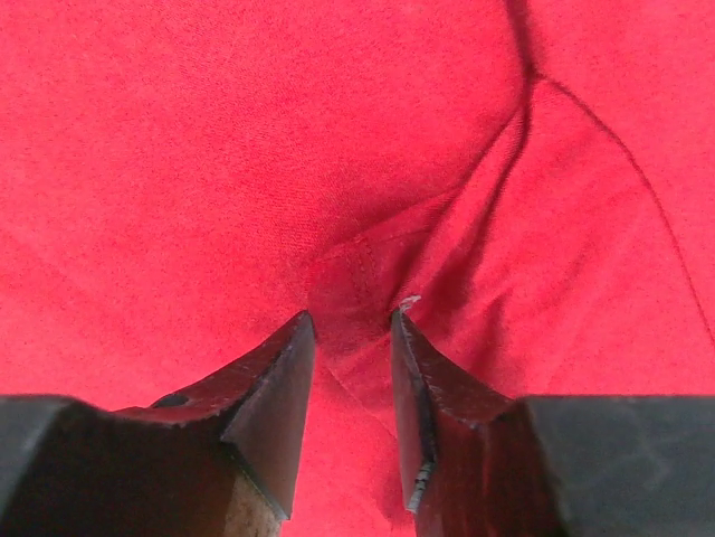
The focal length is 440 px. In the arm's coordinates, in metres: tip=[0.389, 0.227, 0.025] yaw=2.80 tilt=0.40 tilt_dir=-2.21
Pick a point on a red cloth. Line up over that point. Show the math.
Red cloth: pixel (221, 167)
Going straight down, the gripper lands at: (350, 316)
Error right in the image: about -0.036 m
Error up in the image: about 0.052 m
Image right, in the arm's axes = (cos(yaw), sin(yaw)) = (cos(2.80), sin(2.80)) = (-0.942, 0.335)
Image up, in the arm's axes = (-sin(yaw), cos(yaw)) = (-0.335, -0.942)
Move = error right * image right + error up * image up = -0.036 * (-0.942, 0.335) + 0.052 * (-0.335, -0.942) = (0.016, -0.061) m
New position = tip + move = (0.389, 0.227) + (0.016, -0.061) = (0.405, 0.166) m
Distance to move = sqrt(0.016^2 + (-0.061)^2) = 0.063 m
Lined up before moving (within 0.02 m)? 0.063 >= 0.02, so no
